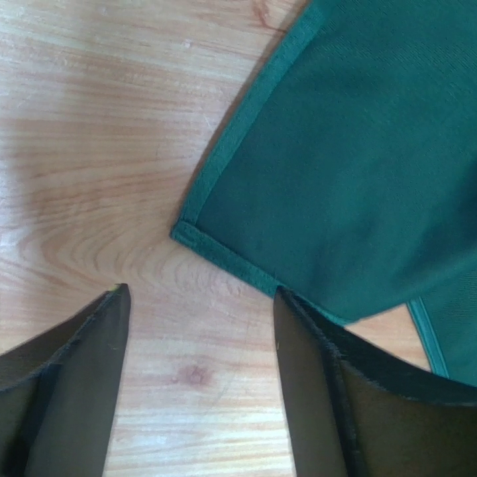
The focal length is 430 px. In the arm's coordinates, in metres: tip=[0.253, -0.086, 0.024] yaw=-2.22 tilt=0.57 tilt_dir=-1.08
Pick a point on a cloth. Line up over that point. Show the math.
Cloth: pixel (407, 183)
Where the gripper would land: (189, 275)
Gap right in the image ≈ 0.091 m
Gap up in the image ≈ 0.033 m
Image right, in the arm's axes = (cos(yaw), sin(yaw)) = (cos(-2.22), sin(-2.22)) = (-0.605, -0.797)
Image up, in the arm's axes = (-sin(yaw), cos(yaw)) = (0.797, -0.605)
Move = gap right × image right + gap up × image up = 0.091 × (-0.605, -0.797) + 0.033 × (0.797, -0.605) = (-0.029, -0.092) m
New position = tip + move = (0.253, -0.086) + (-0.029, -0.092) = (0.224, -0.178) m
Distance to move = √((-0.029)² + (-0.092)²) = 0.096 m
Lined up before the move (within 0.02 m)? 0.096 ≥ 0.02, so no
